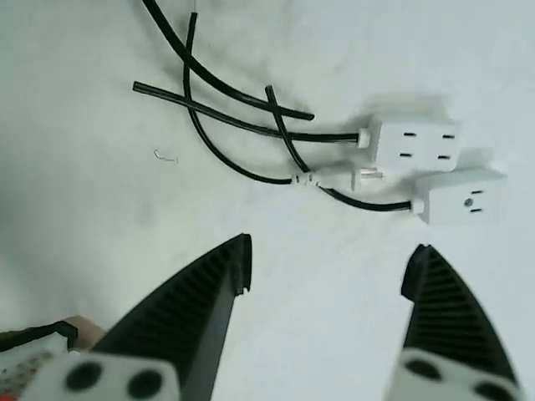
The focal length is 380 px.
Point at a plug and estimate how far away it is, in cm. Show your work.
Location: (461, 196)
Edges: (412, 200), (501, 194)
Size in pixels = √((501 − 412)² + (200 − 194)²) = 89 px
True size ≈ 5.3 cm
Depth = focal length × true size ÷ size in pixels = 380 × 5.3 ÷ 89 = 22.6 cm
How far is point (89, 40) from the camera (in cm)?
19.6
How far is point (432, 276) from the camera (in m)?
0.107
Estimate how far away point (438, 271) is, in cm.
10.8
